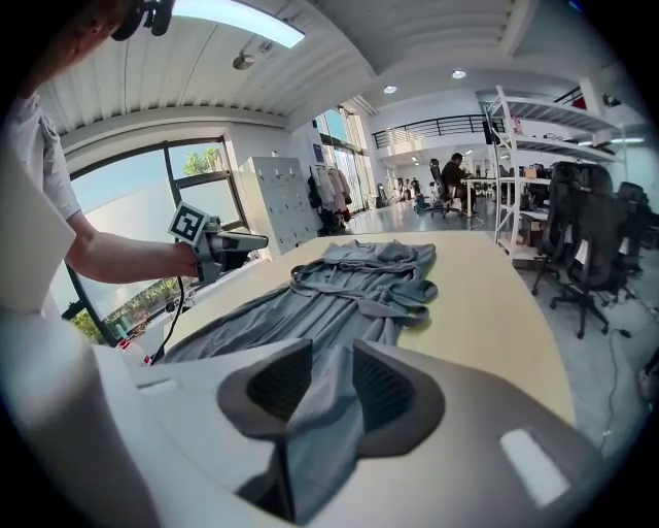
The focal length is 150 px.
- As seen in the photo, which lies farther from the camera: the point at (257, 131) or the point at (386, 162)?
- The point at (386, 162).
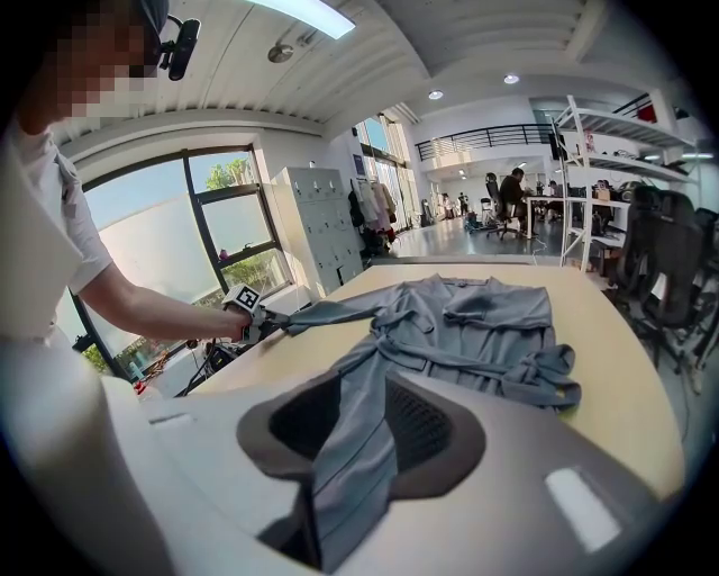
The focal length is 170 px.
- As seen in the photo, which lies farther from the camera: the point at (413, 309) or the point at (442, 261)?
- The point at (442, 261).
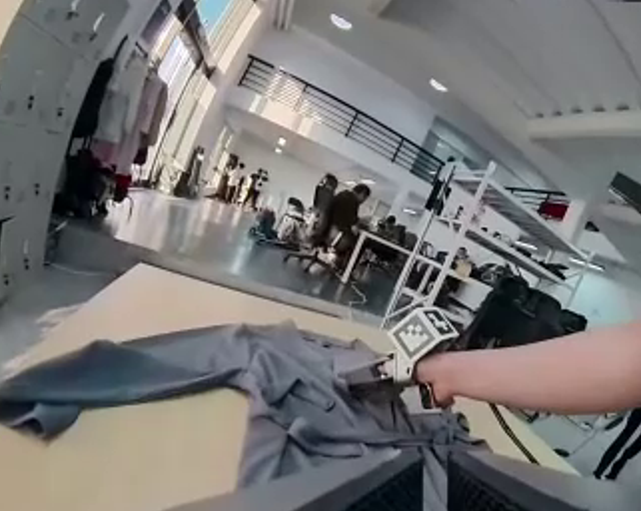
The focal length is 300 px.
- As seen in the photo, which lies farther from the camera: the point at (362, 404) or the point at (474, 38)?
- The point at (474, 38).
